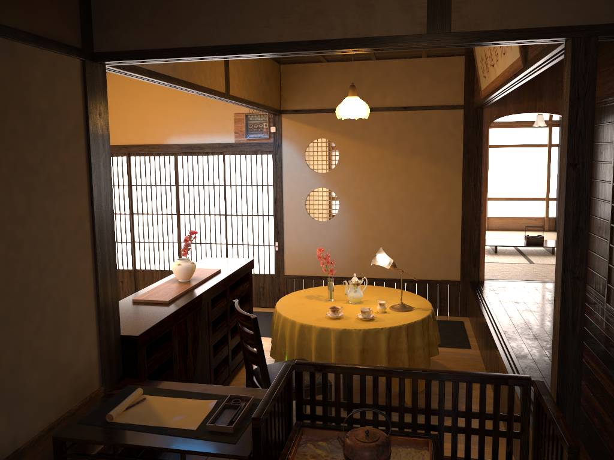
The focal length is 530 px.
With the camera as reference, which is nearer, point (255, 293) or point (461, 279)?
point (461, 279)

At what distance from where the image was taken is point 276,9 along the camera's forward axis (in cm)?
249

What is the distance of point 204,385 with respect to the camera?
9.05 ft

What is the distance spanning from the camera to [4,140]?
7.01ft

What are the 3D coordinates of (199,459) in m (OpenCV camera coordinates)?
(-0.54, 1.24, 2.68)

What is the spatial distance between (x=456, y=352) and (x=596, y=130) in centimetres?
277

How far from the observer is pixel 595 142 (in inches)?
222

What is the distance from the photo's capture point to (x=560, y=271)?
2382 mm

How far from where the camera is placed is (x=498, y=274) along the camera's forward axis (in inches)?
260

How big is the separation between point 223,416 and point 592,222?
4.85m

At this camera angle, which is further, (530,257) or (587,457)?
(530,257)

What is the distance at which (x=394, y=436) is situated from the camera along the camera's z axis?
233 cm

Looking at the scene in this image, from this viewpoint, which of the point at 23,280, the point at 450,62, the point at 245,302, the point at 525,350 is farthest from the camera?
the point at 450,62

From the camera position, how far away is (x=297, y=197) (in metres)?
6.57

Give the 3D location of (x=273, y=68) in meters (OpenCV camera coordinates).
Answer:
(-0.38, -1.69, 6.14)

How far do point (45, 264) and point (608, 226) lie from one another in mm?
5028

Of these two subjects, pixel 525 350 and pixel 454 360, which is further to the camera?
pixel 454 360

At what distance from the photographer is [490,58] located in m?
4.33

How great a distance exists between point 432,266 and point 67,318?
463 cm

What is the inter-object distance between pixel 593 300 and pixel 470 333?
1.25 meters

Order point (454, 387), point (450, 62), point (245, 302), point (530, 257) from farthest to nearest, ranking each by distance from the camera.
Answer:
point (530, 257) → point (450, 62) → point (245, 302) → point (454, 387)

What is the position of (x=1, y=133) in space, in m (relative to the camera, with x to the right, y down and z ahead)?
(-1.22, -0.32, 2.12)

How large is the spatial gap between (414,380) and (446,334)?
3.39 m
